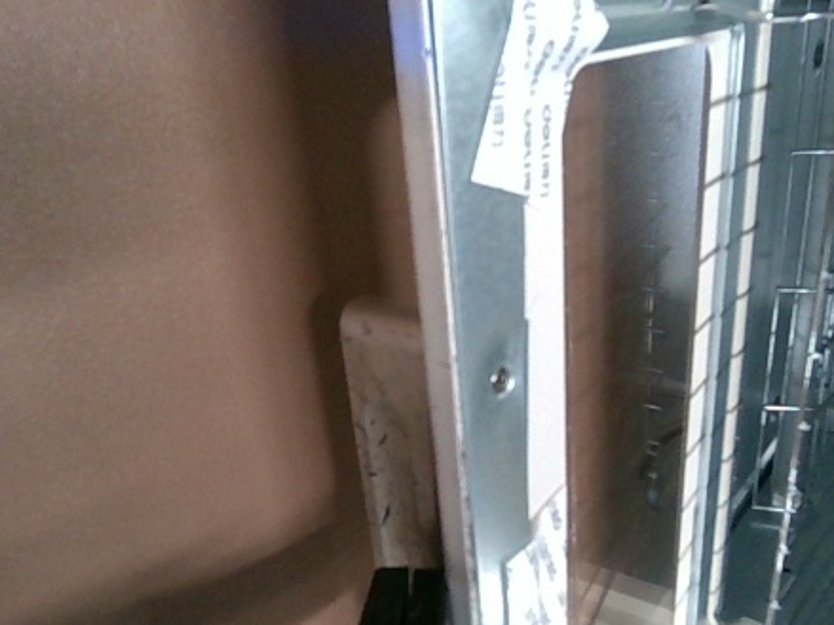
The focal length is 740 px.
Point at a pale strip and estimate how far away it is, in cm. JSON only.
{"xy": [388, 441], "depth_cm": 13.7}
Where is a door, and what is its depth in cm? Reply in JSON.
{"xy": [511, 268], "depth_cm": 11.7}
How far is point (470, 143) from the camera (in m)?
0.102
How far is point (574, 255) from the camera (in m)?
0.221
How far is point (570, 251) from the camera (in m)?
0.220
